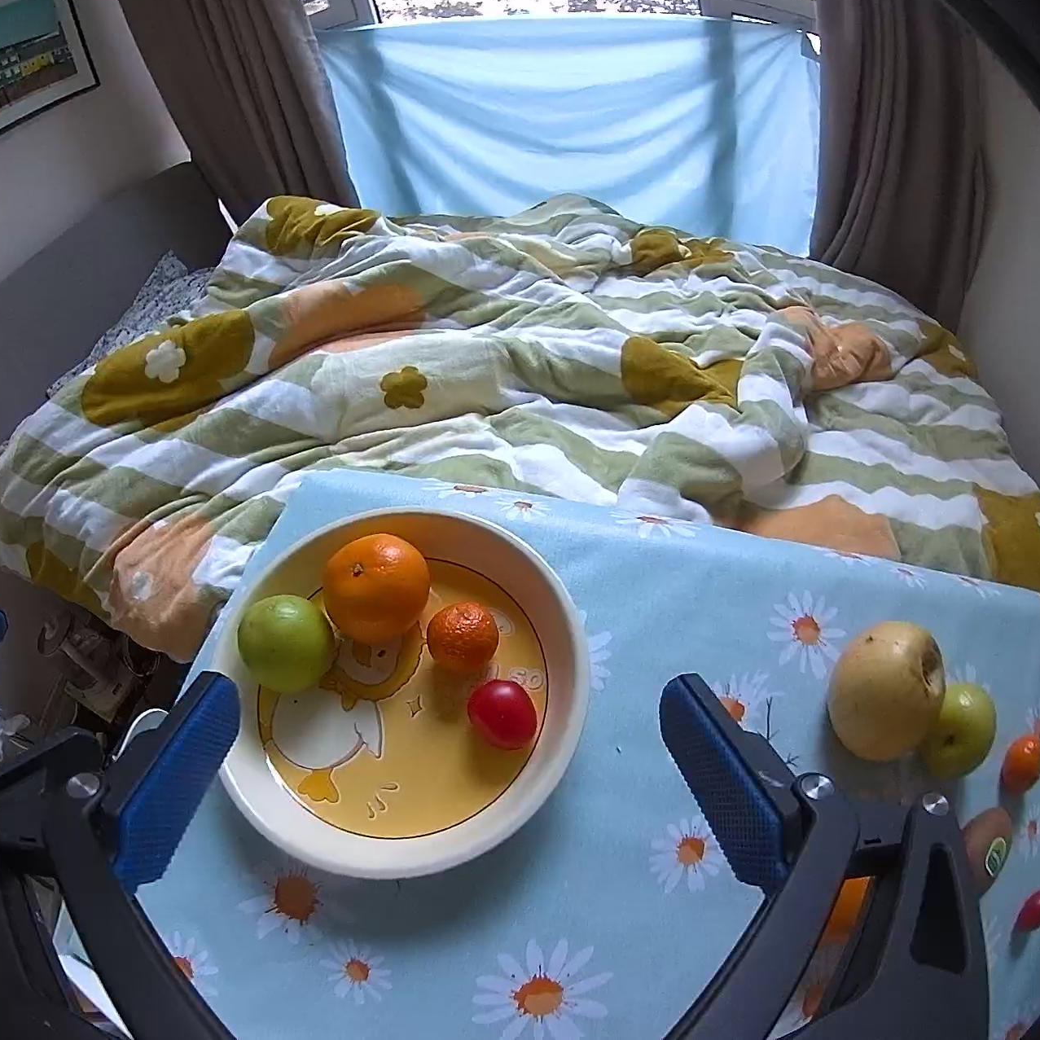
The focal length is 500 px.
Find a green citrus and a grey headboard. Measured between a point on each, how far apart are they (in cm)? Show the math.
Green citrus: at (287, 643), depth ≈ 23.9 cm
Grey headboard: at (63, 308), depth ≈ 82.7 cm
Offset across the image ≈ 101.7 cm
Depth offset = 82.7 - 23.9 = 58.8 cm
Distance = √(offset across the image² + depth offset²) = √(101.7² + 58.8²) = 117.5 cm
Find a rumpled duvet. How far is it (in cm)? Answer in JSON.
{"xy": [527, 373], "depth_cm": 64.3}
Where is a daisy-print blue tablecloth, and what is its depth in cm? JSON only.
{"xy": [682, 617], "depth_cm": 25.5}
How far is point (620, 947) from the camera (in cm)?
16.3
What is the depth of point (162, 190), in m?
0.982
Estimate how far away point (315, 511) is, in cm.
35.4
